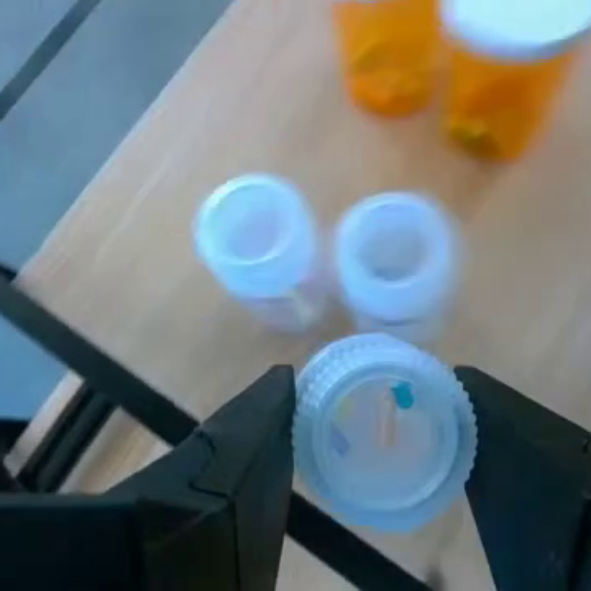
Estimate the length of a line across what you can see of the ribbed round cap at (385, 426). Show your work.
Actual size ≈ 3.3 cm
Edges: (380, 529), (390, 337)
Size in the image = √((390 − 380)² + (529 − 337)²) = 192 px
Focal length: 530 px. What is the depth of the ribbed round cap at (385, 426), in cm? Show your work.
Distance = focal length × actual size / size in the image = 530 × 3.3 / 192 = 9.1 cm
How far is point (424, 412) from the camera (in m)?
0.093
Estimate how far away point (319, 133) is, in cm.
22.1
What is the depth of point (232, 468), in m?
0.064
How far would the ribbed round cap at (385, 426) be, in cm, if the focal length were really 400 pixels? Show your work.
Distance = focal length × actual size / size in the image = 400 × 3.3 / 192 = 6.9 cm
